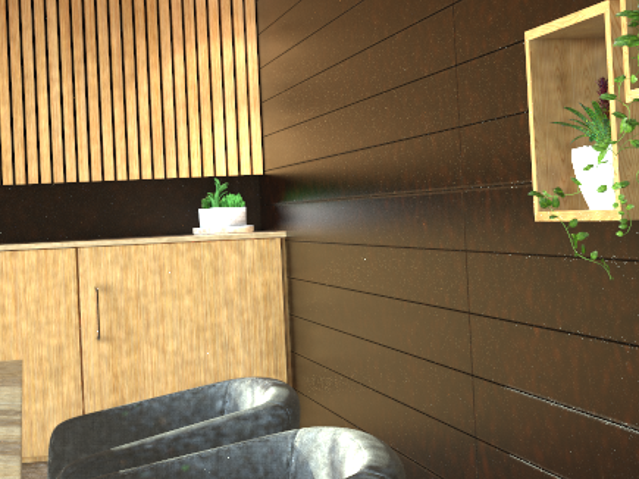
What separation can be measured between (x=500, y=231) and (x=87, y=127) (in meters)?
4.55

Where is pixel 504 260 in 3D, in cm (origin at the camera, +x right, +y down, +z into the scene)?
(60, 7, 435)

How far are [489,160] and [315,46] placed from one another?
101 inches

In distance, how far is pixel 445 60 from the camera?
15.7 ft

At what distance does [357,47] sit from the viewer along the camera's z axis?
598cm

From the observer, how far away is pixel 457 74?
15.4 feet

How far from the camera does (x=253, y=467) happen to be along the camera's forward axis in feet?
9.10

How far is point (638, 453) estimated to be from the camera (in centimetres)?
350

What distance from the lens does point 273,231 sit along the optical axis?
26.7 feet

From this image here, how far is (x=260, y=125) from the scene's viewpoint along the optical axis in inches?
332

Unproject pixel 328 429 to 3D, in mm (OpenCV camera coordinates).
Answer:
(15, 387, 2697)

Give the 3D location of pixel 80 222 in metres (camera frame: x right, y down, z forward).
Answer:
(-1.55, -0.11, 8.34)

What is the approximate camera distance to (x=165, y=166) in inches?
333

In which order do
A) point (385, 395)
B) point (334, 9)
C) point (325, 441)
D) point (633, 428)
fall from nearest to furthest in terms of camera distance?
1. point (325, 441)
2. point (633, 428)
3. point (385, 395)
4. point (334, 9)

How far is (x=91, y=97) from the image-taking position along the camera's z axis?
26.7 ft

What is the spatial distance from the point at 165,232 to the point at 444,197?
385cm

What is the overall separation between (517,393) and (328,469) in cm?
177

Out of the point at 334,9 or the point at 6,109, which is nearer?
the point at 334,9

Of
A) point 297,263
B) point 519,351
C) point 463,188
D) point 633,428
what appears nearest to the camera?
point 633,428

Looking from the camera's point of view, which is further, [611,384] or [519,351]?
[519,351]

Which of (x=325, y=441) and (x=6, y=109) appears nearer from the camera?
(x=325, y=441)

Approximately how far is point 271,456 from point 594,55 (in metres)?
1.41

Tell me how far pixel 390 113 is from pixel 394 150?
16cm
